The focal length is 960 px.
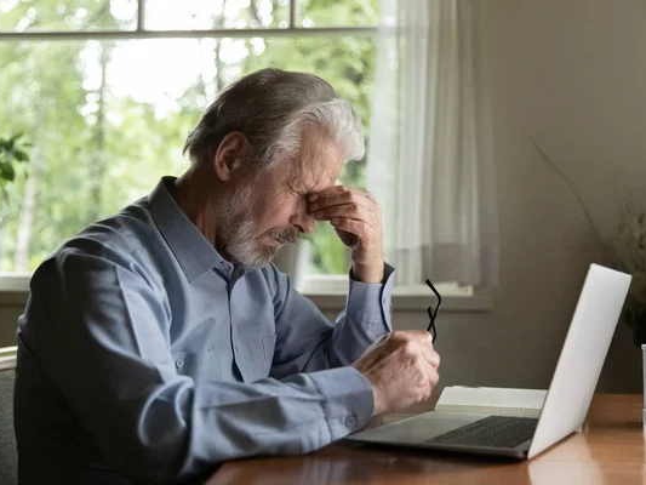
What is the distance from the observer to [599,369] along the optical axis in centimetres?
143

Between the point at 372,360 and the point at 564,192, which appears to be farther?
the point at 564,192

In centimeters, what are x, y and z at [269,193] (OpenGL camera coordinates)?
(-9, 8, -161)

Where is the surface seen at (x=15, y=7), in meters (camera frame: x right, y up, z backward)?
(-0.99, 0.76, -3.10)

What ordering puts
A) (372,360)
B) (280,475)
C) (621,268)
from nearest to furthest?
(280,475), (372,360), (621,268)

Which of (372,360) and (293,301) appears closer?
(372,360)

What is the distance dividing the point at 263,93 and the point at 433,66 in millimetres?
1162

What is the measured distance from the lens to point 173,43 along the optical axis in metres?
2.99

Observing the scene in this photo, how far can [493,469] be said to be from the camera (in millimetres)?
1034

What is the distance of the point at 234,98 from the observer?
1603 millimetres

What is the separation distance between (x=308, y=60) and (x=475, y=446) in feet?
6.62

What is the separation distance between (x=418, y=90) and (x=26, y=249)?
1.37 meters

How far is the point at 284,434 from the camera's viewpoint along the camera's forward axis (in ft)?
3.62

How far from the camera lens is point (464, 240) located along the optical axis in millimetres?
2588

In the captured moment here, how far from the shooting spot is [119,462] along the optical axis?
1120mm

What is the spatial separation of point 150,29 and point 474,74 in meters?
1.03

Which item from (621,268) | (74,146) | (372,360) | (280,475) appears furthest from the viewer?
(74,146)

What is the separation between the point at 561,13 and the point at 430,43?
1.23ft

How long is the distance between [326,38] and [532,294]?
988 millimetres

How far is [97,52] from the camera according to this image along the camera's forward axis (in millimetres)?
3057

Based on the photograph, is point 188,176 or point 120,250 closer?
point 120,250

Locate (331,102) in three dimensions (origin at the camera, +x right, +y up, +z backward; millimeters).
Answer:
(14, 234, -1606)

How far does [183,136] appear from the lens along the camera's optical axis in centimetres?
302
